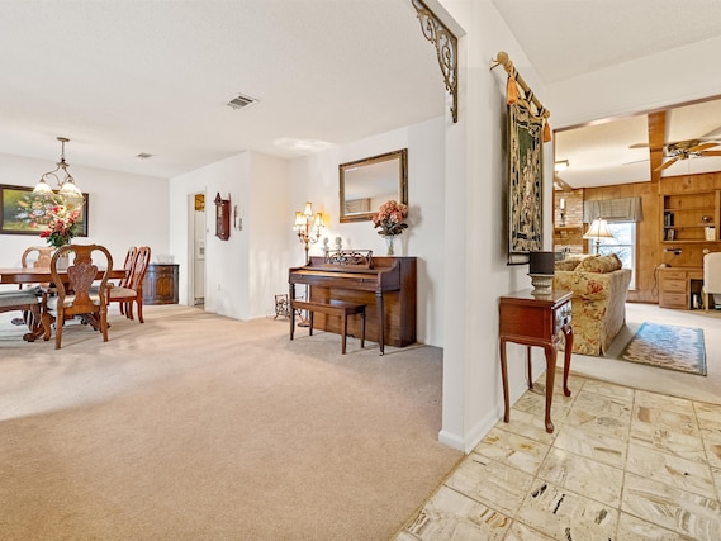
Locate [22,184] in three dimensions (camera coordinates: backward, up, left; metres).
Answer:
(-5.44, 1.29, 5.03)

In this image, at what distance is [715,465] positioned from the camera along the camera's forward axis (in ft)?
4.95

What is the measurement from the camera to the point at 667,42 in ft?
7.23

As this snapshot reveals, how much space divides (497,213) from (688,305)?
255 inches

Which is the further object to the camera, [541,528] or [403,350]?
[403,350]

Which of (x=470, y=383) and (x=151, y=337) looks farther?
(x=151, y=337)

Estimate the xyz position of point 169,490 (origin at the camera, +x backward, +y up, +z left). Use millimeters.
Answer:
(-1450, -896, 773)

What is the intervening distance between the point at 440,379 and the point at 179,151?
4.76 m

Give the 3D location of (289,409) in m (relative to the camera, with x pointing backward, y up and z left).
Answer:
(-2.19, -0.87, 0.44)

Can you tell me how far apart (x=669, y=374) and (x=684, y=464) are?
1.53 metres

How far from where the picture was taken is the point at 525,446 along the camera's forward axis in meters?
1.71

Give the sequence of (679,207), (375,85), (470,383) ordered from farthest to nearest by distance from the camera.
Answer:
(679,207) > (375,85) > (470,383)

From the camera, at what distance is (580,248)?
298 inches

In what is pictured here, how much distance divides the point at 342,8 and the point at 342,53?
18.5 inches

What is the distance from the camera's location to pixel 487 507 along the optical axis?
1.31 m

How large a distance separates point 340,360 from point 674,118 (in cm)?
429

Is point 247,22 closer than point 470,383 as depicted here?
No

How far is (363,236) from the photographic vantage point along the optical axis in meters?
4.41

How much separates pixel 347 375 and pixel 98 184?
5920 millimetres

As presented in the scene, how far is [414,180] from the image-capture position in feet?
12.7

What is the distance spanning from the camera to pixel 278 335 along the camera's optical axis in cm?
418

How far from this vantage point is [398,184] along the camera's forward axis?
399cm

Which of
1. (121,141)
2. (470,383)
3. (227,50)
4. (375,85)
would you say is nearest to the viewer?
(470,383)
